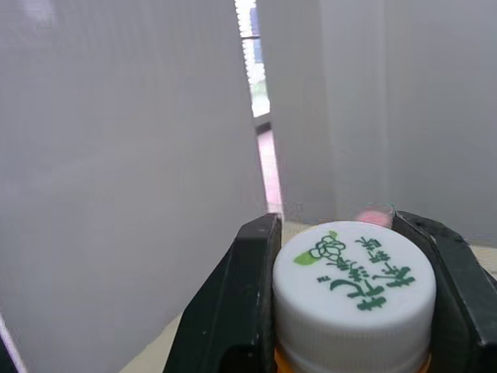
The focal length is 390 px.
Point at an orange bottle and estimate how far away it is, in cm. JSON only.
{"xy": [354, 285], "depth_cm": 6.8}
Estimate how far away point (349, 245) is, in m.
0.08
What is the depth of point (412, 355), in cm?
6.6
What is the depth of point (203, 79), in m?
0.88
